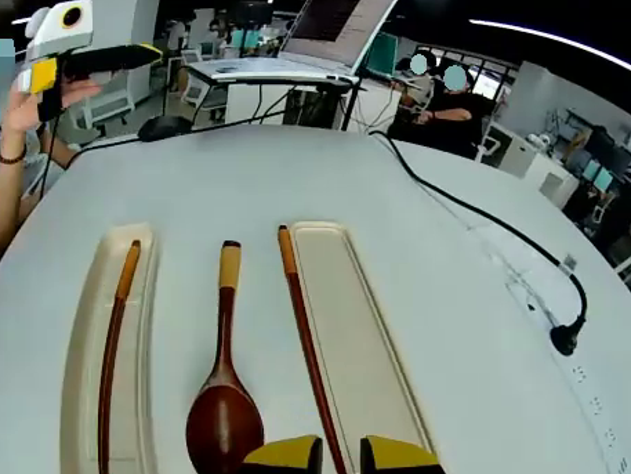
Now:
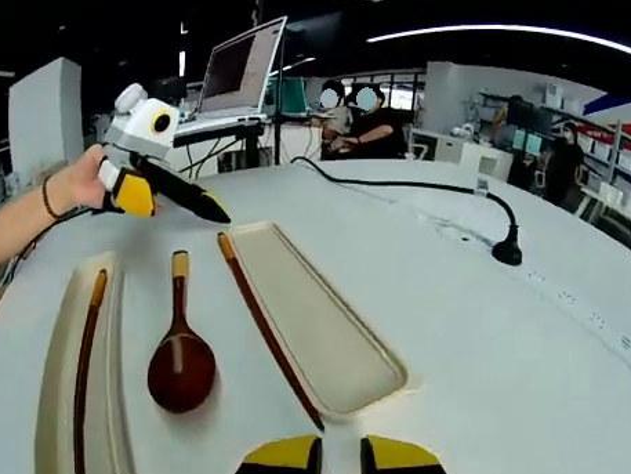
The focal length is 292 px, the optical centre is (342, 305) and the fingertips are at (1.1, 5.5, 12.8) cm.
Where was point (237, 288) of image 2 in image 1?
[293, 317]
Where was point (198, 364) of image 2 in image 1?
[244, 434]
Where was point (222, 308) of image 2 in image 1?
[271, 336]
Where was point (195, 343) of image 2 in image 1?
[242, 402]
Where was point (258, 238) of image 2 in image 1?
[325, 244]
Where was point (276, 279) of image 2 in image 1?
[338, 319]
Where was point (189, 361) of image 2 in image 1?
[236, 430]
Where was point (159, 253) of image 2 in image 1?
[206, 227]
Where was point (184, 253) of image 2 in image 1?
[236, 247]
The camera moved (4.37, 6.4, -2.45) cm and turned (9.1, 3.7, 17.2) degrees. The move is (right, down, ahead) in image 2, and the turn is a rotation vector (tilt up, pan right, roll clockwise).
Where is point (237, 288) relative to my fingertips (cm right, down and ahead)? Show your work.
Same point in image 1: (293, 317)
Lens distortion: small
Without the rotation = (293, 317) rotated by (-9.1, -3.7, -17.2) degrees = (285, 381)
Disparity in y = 381 - 288 = 93 px
Pixels from centre = 381 - 305 = 76 px
Depth = (focal length * move down - pixels from centre * move ahead) / disparity = (292 * 6.4 - 76 * (-2.45)) / 93 = (1868.8 - (-186.2)) / 93 = 2055 / 93 = 22.1 cm
Right of the camera: about -8.4 cm
Down from the camera: about -1.4 cm
From the fingertips = (right, down, depth) - fingertips = (-8.4, -1.4, 22.1) - (1.1, 5.5, 12.8) = (-9.5, -6.9, 9.3) cm
Would the fingertips close on that exact spot? no
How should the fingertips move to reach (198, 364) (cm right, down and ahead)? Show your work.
Same point in image 1: (244, 434)
Lens distortion: too large to triangulate
Depth: about 13.6 cm
Right of the camera: about -7.5 cm
Down from the camera: about 3.0 cm
From the fingertips = (right, down, depth) - fingertips = (-7.5, 3.0, 13.6) - (1.1, 5.5, 12.8) = (-8.6, -2.5, 0.8) cm
Would the fingertips close on that exact spot? no
